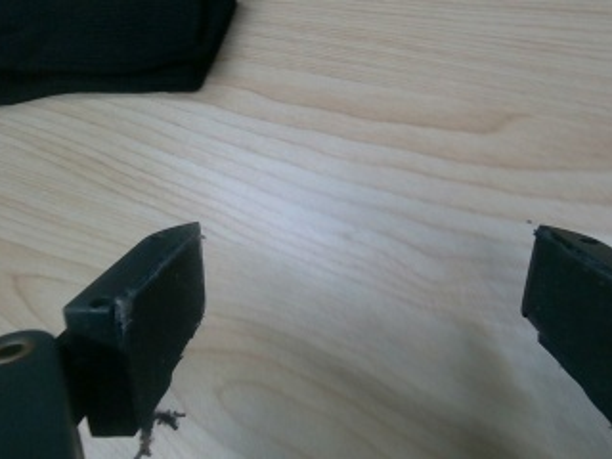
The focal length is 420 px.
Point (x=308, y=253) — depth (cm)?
14.1 cm
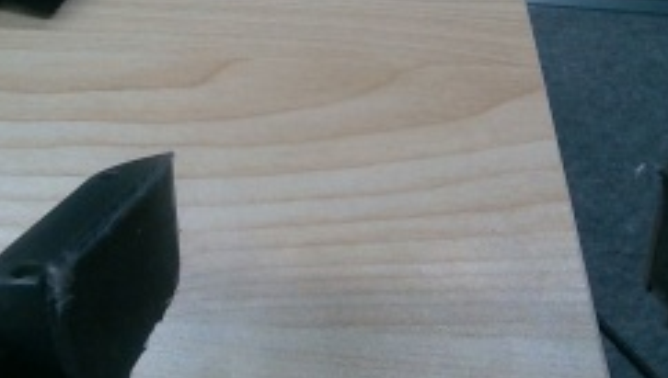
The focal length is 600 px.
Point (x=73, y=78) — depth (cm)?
17.9 cm
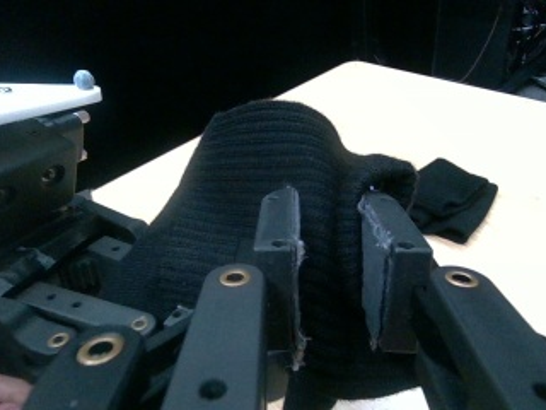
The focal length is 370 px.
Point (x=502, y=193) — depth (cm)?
35.3 cm
